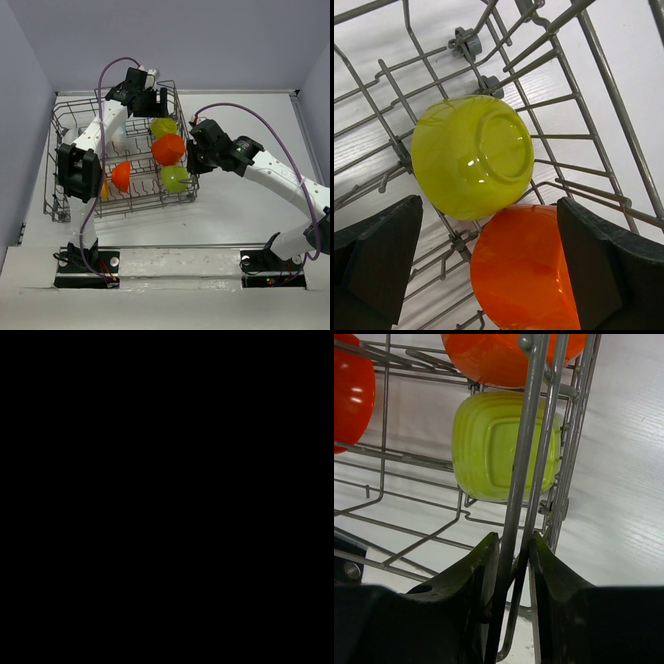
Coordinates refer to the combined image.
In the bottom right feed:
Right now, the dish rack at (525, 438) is 6.5 cm from the gripper tips.
